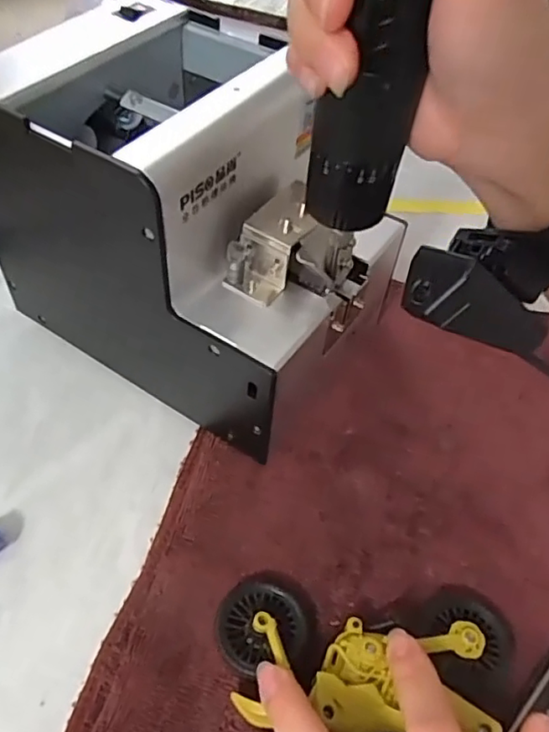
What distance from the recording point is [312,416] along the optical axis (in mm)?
315

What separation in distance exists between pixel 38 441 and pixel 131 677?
0.134 meters

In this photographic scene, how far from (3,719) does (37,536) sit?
7.6cm

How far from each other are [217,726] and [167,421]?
0.145 m

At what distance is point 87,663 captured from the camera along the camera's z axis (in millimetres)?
236

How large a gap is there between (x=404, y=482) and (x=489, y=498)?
0.136 feet

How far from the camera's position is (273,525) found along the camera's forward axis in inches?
10.84

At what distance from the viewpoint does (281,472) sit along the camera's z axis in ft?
0.966

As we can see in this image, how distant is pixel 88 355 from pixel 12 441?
63mm

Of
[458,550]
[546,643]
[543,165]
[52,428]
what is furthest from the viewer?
[52,428]

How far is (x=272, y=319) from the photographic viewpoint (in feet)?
0.854

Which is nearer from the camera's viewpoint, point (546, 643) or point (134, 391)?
point (546, 643)

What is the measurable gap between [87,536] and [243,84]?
21.5 centimetres

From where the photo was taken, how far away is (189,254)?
266mm

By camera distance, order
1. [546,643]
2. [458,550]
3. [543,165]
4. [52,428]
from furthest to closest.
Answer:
[52,428] → [458,550] → [546,643] → [543,165]

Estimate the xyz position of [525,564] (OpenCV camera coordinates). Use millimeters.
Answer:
(115, 92, 272)

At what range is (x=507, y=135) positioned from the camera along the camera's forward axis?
19.6 cm

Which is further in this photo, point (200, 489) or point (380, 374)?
point (380, 374)

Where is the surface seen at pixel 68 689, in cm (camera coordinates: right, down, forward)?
(-8.4, 13.2, 23.1)

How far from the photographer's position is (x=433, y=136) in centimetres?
21.2

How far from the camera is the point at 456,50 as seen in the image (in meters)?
0.172

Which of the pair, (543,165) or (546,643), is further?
(546,643)

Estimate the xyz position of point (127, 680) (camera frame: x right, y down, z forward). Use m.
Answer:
(-0.058, 0.123, 0.223)
